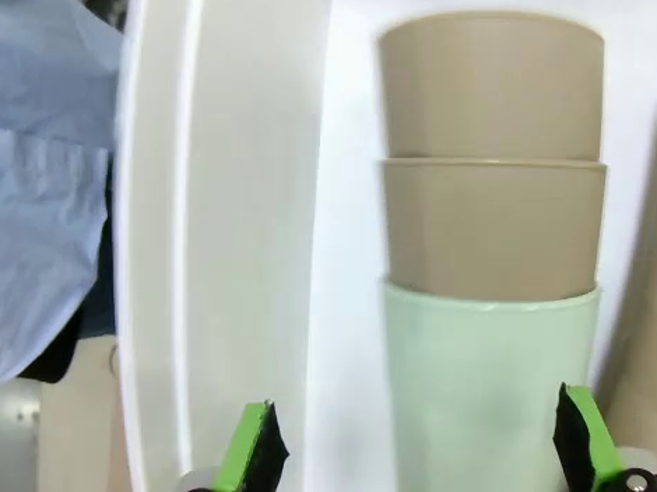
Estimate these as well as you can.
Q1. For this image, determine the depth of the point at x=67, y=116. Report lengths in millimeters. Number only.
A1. 435

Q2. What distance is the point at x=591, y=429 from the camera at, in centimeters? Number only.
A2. 10.3

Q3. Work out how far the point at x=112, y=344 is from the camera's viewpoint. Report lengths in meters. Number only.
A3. 1.562

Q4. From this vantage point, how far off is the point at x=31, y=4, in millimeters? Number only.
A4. 374

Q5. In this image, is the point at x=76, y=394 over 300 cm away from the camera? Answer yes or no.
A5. no

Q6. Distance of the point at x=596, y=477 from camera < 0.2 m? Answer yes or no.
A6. yes

